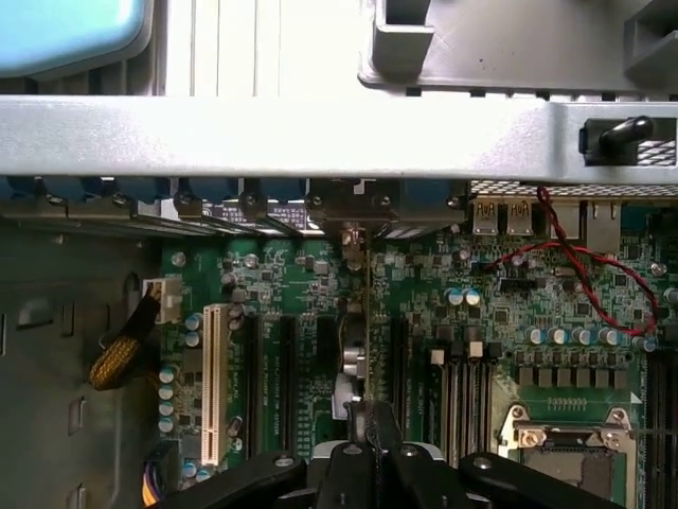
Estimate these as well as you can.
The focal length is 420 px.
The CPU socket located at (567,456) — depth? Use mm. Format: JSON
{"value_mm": 231}

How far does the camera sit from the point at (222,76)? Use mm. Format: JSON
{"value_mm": 258}

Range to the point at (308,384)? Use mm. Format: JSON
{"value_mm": 237}

